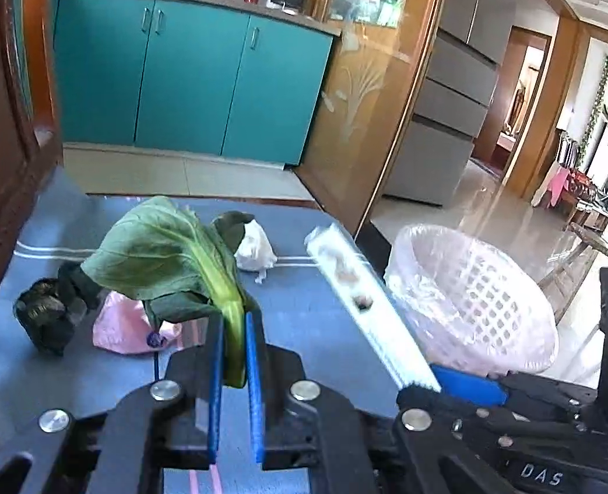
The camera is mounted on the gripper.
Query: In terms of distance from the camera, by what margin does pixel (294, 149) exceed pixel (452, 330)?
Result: Approximately 5 feet
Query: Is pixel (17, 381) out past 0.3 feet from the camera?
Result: Yes
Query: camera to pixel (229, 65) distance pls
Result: Approximately 5 feet
